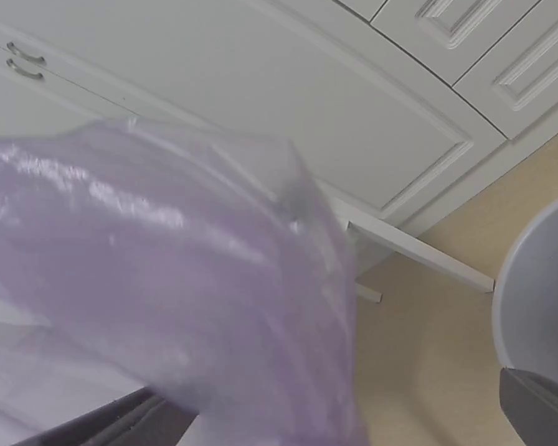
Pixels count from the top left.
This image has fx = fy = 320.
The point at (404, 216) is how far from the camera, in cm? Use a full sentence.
The camera is separated from the point at (404, 216) by 75.8cm.
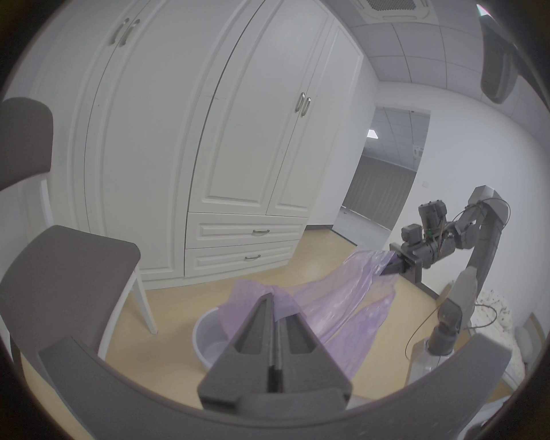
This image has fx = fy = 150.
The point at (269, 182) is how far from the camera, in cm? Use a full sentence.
The camera is separated from the point at (269, 182) by 72.5cm.
